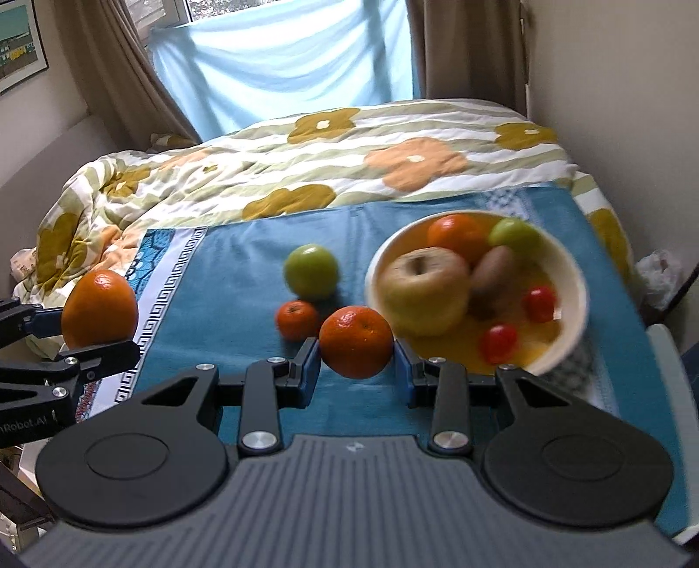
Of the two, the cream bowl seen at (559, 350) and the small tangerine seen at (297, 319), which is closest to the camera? The cream bowl
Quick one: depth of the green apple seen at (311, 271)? 0.308 meters
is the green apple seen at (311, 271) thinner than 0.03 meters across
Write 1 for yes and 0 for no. 0
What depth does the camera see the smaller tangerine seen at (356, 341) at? 0.130 meters
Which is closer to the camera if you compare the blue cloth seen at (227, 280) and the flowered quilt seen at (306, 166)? The blue cloth
